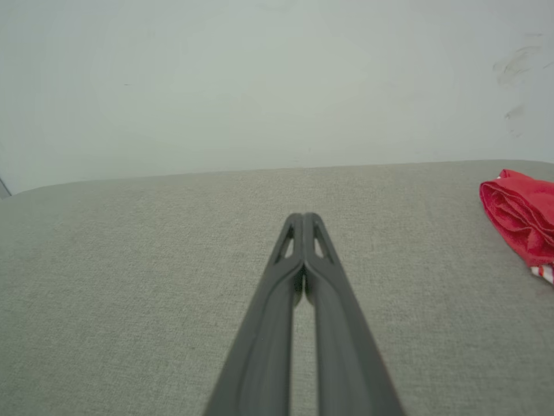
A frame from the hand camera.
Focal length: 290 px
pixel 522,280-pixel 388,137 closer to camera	pixel 522,280
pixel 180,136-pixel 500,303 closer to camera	pixel 500,303
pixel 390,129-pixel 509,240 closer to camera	pixel 509,240
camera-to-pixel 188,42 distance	61.1 cm
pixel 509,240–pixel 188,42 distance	67.1 cm
